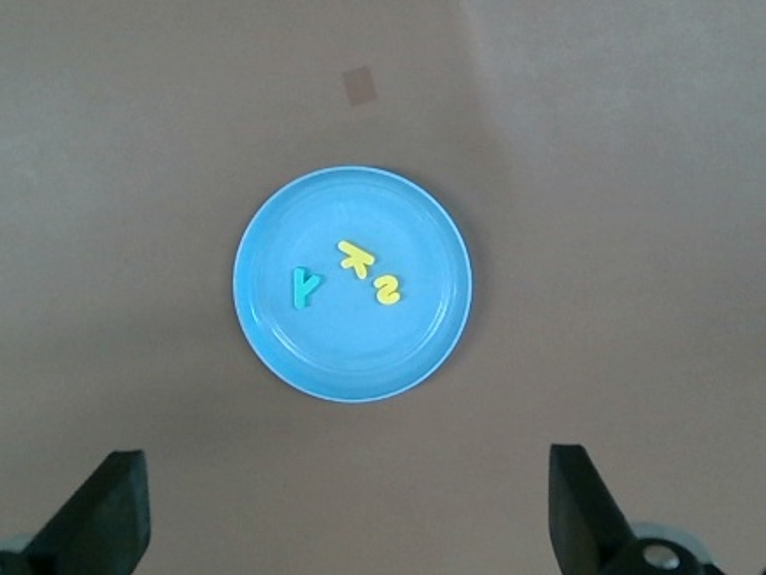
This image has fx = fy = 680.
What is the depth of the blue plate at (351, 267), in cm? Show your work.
True span ~ 19.8 cm
Opposite edges: (234, 284), (470, 284)
Span in pixels = 470 - 234 = 236 px
Distance = focal length * true span / span in pixels = 680 * 19.8 / 236 = 57.1 cm
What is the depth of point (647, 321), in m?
0.58
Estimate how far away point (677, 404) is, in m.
0.59
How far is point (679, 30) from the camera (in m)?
0.57
